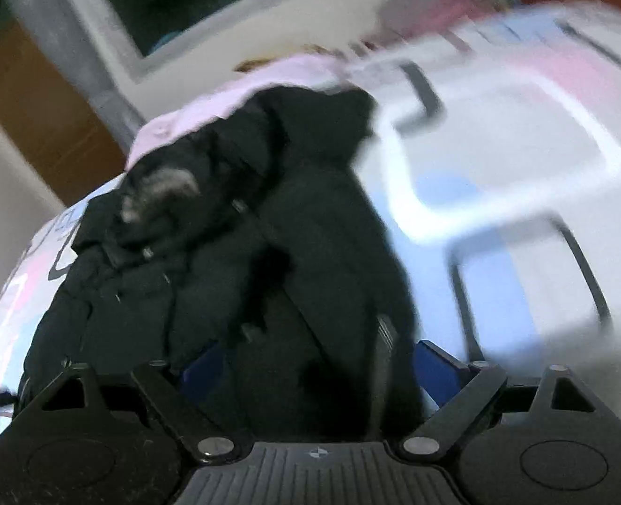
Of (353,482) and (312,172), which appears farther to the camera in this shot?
(312,172)

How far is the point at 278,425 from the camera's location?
0.18 metres

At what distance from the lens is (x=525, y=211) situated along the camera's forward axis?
0.24 metres

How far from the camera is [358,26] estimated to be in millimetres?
1597

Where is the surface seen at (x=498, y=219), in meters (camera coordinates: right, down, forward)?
(0.147, -0.027, 0.245)

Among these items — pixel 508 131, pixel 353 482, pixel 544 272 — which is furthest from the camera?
pixel 508 131

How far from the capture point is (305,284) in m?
0.24

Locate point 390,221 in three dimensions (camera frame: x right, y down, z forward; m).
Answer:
(0.068, -0.027, 0.293)

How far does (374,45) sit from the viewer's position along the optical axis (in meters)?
1.43

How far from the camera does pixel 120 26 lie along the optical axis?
4.875 feet

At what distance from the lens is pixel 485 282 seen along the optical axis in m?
0.22

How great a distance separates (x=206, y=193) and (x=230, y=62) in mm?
1747

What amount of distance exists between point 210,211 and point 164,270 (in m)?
0.07

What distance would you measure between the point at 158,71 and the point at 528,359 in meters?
2.19

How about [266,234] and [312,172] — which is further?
[312,172]

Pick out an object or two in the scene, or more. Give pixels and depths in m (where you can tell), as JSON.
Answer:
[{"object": "coat", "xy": [235, 241], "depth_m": 0.306}, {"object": "brown door", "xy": [24, 96]}, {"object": "pink pillow", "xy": [235, 91], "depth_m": 0.865}]

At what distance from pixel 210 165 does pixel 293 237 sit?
15.6 cm

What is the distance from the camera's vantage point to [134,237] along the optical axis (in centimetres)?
35.3
